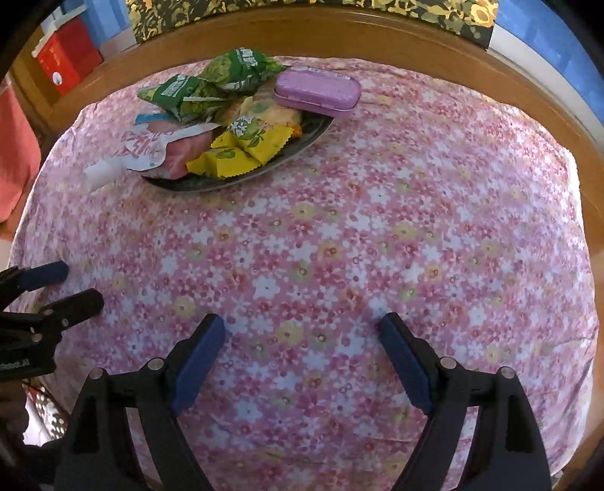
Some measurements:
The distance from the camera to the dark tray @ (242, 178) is 124 mm.
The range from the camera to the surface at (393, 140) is 152 mm.
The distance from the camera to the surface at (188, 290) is 117 mm.
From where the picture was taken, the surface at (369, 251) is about 121 mm away.
